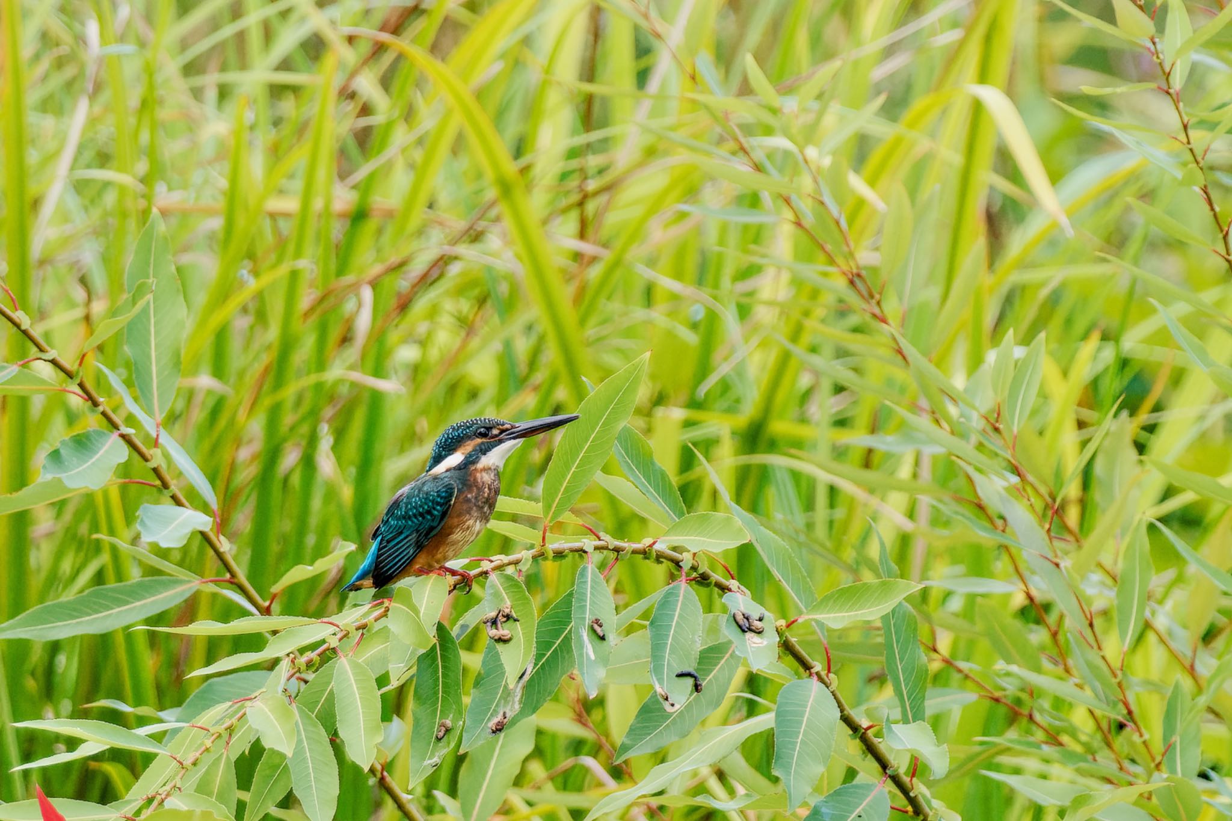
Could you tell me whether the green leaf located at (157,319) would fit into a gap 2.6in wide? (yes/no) Yes.
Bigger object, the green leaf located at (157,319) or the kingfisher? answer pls kingfisher
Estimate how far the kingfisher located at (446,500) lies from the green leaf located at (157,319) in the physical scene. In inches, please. 8.1
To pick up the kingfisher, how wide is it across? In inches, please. 2.0
